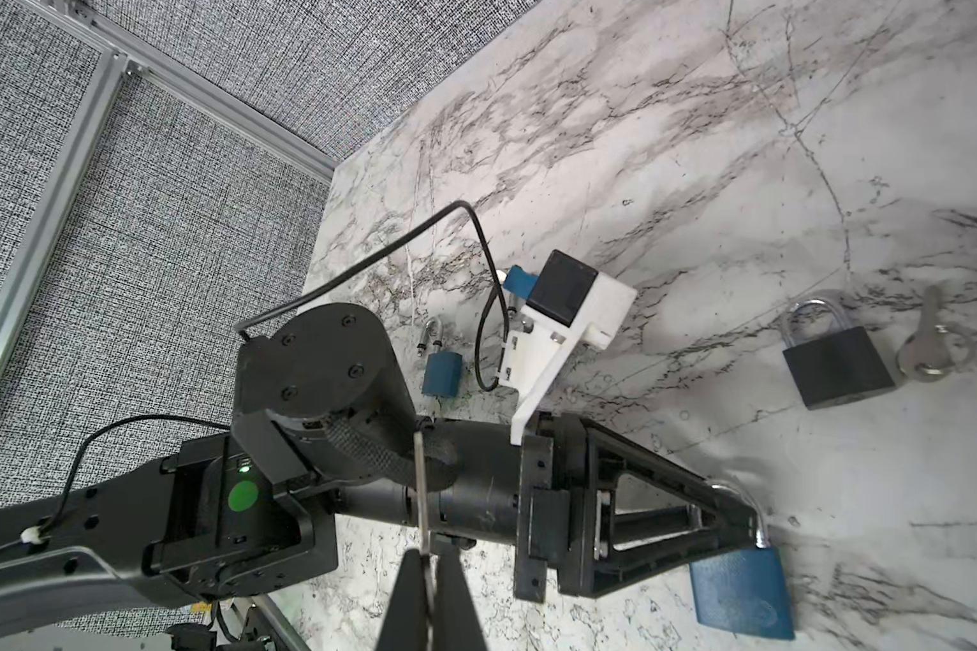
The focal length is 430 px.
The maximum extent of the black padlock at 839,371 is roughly 0.05 metres.
